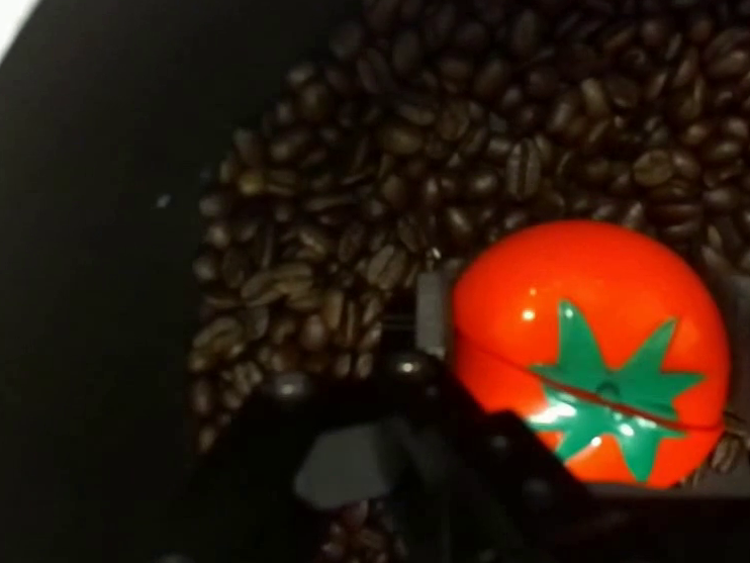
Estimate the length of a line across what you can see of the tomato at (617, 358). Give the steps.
True size ≈ 5.9 cm
Edges: (481, 256), (718, 434)
Size in the image = √((718 − 481)² + (434 − 256)²) = 296 px
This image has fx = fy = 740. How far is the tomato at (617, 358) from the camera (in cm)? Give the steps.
Depth = focal length × true size ÷ size in the image = 740 × 5.9 ÷ 296 = 14.8 cm
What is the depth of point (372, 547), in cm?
19.3
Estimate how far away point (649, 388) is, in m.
0.144
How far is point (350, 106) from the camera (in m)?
0.175
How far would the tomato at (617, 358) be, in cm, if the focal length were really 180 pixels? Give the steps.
Depth = focal length × true size ÷ size in the image = 180 × 5.9 ÷ 296 = 3.6 cm
